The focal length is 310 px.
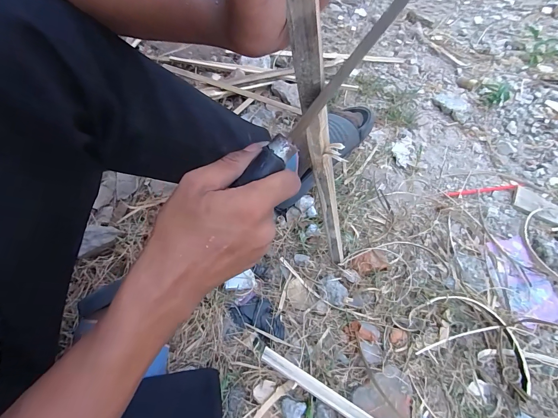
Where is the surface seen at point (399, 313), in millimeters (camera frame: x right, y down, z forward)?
(197, 171, 505)

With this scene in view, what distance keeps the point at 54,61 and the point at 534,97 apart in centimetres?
106.5

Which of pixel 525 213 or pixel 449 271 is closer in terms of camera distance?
pixel 449 271

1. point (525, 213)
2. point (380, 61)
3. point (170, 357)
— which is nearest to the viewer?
point (170, 357)

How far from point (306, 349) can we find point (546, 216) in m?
0.576

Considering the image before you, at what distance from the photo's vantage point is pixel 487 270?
0.552 meters

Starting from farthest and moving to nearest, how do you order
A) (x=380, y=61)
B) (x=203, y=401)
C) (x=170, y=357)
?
(x=380, y=61) → (x=170, y=357) → (x=203, y=401)

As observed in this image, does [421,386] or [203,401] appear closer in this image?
[203,401]

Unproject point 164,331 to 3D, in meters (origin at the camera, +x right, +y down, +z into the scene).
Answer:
(-0.082, 0.088, 0.222)

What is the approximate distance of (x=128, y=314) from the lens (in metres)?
0.201

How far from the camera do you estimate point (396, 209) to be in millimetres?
627

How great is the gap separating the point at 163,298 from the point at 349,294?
0.366 m

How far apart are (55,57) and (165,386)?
0.365 meters

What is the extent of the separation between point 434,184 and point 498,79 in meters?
0.475

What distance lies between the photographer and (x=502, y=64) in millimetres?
928

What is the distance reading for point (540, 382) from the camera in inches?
18.48

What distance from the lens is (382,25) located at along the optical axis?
21.7 centimetres

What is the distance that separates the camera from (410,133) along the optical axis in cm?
73.4

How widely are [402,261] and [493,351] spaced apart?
0.185 meters

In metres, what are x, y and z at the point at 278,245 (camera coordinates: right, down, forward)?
(-0.001, 0.065, 0.559)

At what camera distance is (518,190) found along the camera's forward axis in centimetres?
66.7

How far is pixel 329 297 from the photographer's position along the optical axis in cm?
50.7

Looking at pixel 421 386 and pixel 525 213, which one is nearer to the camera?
pixel 421 386
